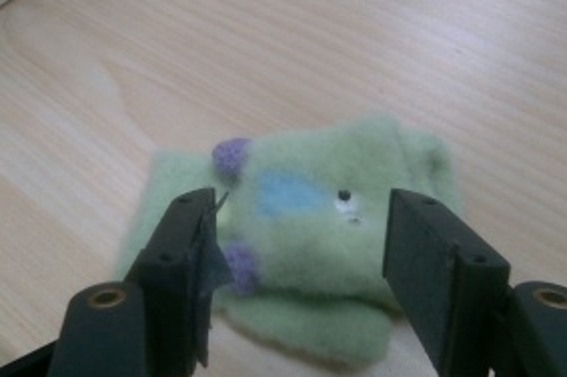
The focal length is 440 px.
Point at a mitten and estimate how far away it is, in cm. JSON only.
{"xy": [309, 221], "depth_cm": 13.6}
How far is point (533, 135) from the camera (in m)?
0.19
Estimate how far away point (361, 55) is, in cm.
20.7
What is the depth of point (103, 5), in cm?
22.5
